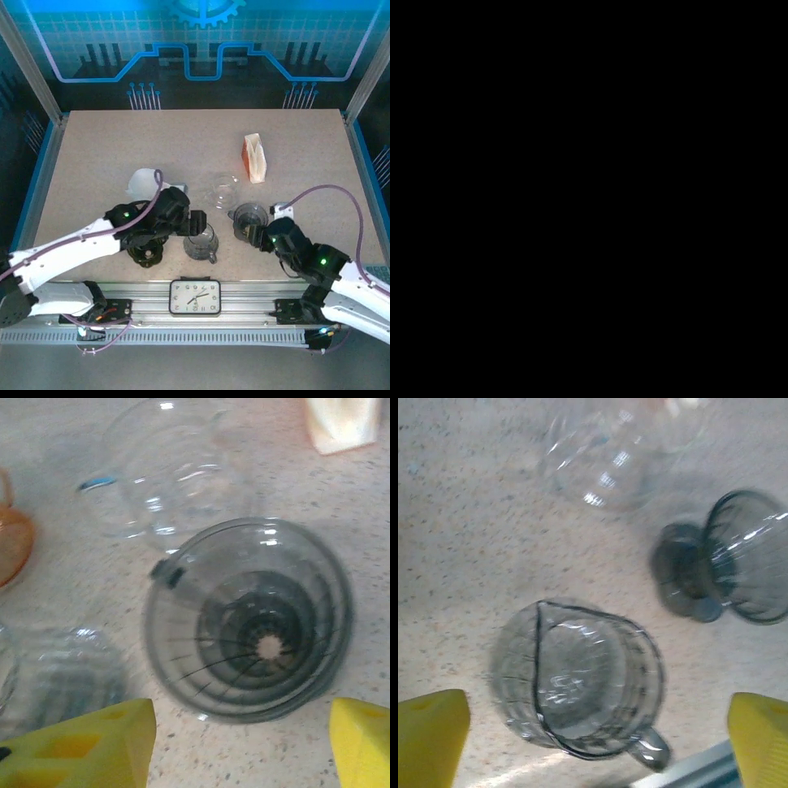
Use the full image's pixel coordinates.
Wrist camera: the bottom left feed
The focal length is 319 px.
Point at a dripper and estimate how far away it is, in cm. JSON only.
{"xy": [252, 618], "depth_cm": 21.9}
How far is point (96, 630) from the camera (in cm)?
27.6
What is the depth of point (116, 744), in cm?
6.7
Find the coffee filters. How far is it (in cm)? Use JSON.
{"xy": [341, 423], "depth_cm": 25.9}
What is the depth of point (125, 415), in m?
0.39
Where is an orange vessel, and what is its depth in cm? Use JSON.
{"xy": [0, 545], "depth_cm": 35.6}
